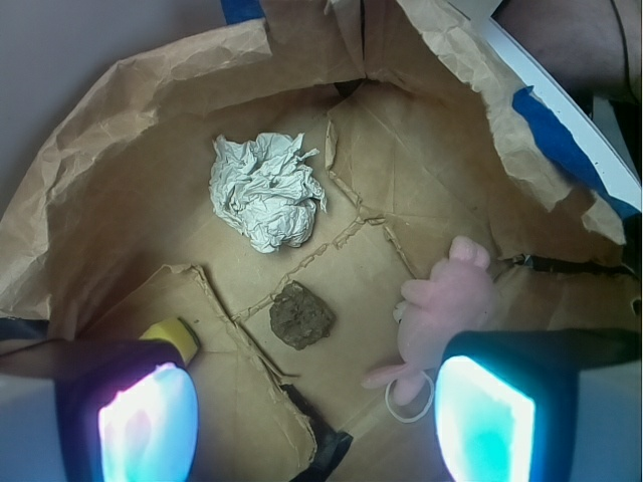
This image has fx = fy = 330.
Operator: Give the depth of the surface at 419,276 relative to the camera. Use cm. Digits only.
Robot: 20.1
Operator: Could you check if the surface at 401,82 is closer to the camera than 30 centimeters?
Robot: yes
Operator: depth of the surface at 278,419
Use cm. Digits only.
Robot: 19.4
